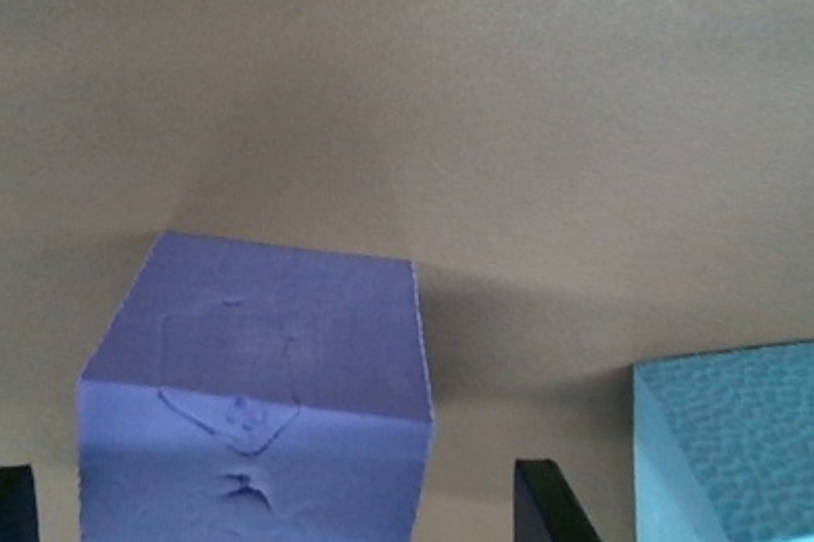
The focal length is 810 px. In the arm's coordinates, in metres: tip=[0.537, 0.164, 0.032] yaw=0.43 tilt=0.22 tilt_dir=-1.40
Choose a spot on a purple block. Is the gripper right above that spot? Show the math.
Purple block: pixel (252, 440)
Where the gripper would land: (276, 475)
Error right in the picture ≈ -0.001 m
Error up in the picture ≈ 0.026 m
Picture right, in the arm's axes = (cos(yaw), sin(yaw)) = (cos(0.43), sin(0.43)) = (0.909, 0.417)
Picture up, in the arm's axes = (-sin(yaw), cos(yaw)) = (-0.417, 0.909)
Move = error right × picture right + error up × picture up = -0.001 × (0.909, 0.417) + 0.026 × (-0.417, 0.909) = (-0.012, 0.023) m
Target = tip + move = (0.537, 0.164) + (-0.012, 0.023) = (0.525, 0.187) m
Length of the move = √((-0.012)² + 0.023²) = 0.026 m
Lined up (within 0.02 m)? 0.026 ≥ 0.02, so no
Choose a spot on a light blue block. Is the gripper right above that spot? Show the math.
Light blue block: pixel (806, 461)
Where the gripper would land: (276, 475)
Error right in the picture ≈ 0.105 m
Error up in the picture ≈ 0.004 m
Picture right, in the arm's axes = (cos(yaw), sin(yaw)) = (cos(0.43), sin(0.43)) = (0.909, 0.417)
Picture up, in the arm's axes = (-sin(yaw), cos(yaw)) = (-0.417, 0.909)
Move = error right × picture right + error up × picture up = 0.105 × (0.909, 0.417) + 0.004 × (-0.417, 0.909) = (0.094, 0.047) m
Target = tip + move = (0.537, 0.164) + (0.094, 0.047) = (0.631, 0.211) m
Length of the move = √(0.094² + 0.047²) = 0.105 m
Lined up (within 0.02 m)? 0.105 ≥ 0.02, so no
